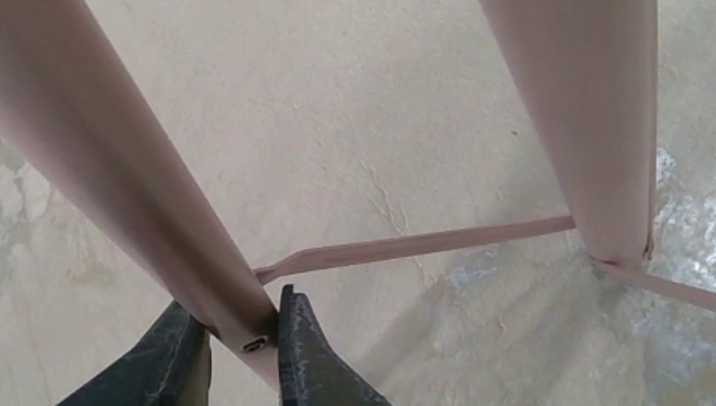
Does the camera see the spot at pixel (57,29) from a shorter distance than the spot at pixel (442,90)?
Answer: Yes
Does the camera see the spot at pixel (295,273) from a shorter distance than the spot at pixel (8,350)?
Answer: Yes
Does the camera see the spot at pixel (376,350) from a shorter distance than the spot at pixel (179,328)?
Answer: No
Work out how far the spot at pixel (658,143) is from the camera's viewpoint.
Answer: I'd say 26 cm.
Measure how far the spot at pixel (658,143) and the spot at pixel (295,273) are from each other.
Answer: Estimated: 15 cm.
